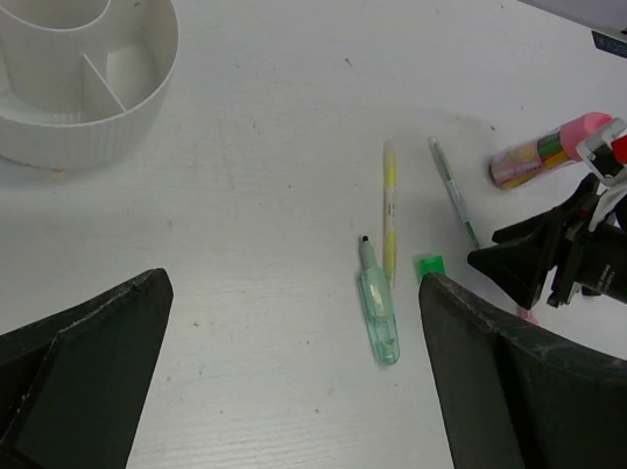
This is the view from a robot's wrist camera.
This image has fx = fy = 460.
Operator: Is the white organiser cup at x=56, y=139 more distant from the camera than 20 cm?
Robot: yes
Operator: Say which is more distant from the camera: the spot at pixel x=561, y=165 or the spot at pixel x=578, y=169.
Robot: Probably the spot at pixel x=578, y=169.
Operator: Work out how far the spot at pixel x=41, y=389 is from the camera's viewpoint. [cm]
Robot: Looks like 8.1 cm.
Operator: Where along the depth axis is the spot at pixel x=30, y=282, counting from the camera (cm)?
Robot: 30.7 cm.
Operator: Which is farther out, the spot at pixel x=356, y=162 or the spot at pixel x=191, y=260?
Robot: The more distant is the spot at pixel x=356, y=162.
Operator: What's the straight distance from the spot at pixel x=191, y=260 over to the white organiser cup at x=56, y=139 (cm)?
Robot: Roughly 13.4 cm.
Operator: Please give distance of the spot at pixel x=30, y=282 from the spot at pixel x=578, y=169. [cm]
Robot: Roughly 64.7 cm in a straight line.
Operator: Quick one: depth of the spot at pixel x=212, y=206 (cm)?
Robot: Roughly 37.7 cm from the viewpoint.
